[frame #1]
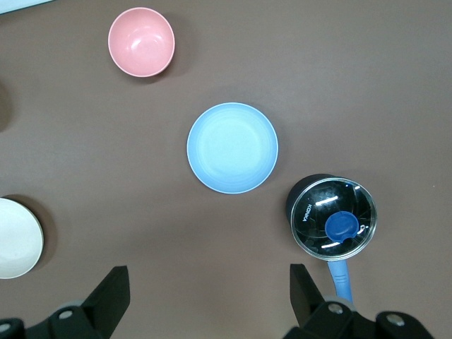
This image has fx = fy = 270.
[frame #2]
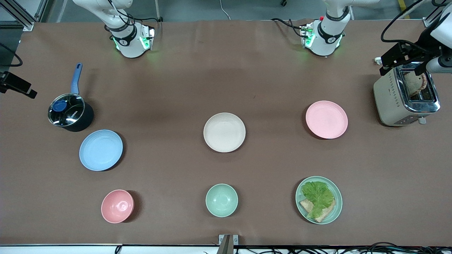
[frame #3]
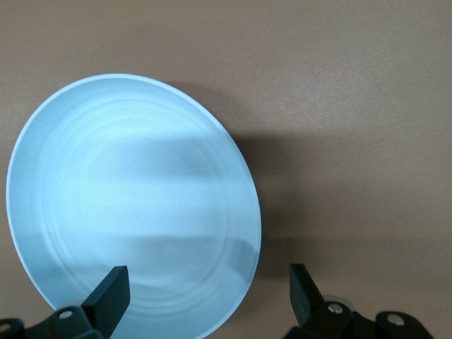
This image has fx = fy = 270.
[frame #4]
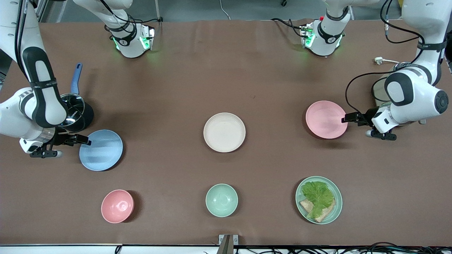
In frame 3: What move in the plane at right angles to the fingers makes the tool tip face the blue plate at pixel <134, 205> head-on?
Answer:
Left: 2.4 in, then up: 1.1 in
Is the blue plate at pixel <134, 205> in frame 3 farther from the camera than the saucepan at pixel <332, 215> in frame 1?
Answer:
Nope
